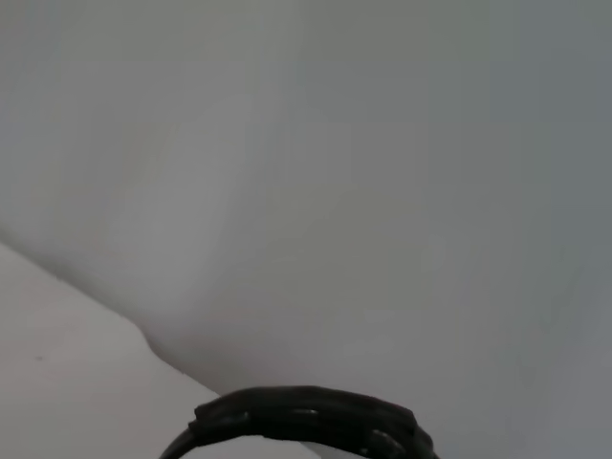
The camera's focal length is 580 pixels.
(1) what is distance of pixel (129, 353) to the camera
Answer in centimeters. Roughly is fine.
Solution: approx. 50 centimeters
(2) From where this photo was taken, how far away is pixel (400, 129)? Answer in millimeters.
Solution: approx. 409 millimeters
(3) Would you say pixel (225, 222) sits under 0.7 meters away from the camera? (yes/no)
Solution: yes
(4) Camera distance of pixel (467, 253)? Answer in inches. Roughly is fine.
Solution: approx. 16 inches
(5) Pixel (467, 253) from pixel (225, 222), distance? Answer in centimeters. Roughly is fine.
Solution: approx. 20 centimeters
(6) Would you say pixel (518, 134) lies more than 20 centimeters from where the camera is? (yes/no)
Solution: yes
